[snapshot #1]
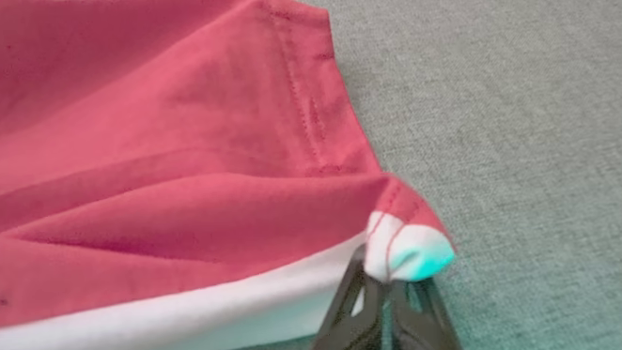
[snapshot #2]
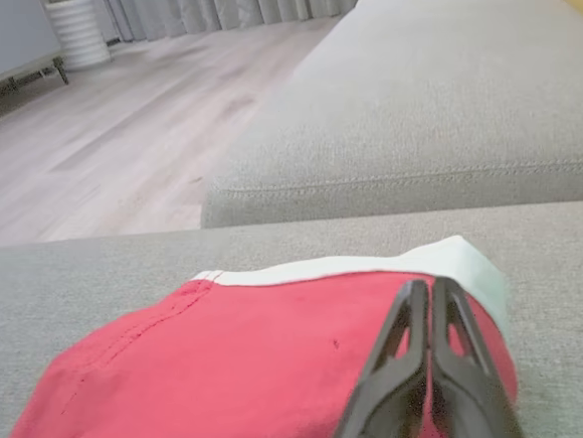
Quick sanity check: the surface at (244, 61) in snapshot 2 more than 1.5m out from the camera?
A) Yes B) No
A
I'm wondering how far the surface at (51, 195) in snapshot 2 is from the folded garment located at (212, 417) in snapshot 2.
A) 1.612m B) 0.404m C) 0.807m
A
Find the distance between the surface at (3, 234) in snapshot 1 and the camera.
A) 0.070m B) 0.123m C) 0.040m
B
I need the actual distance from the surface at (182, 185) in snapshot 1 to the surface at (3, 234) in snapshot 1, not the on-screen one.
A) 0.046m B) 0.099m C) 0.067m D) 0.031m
A
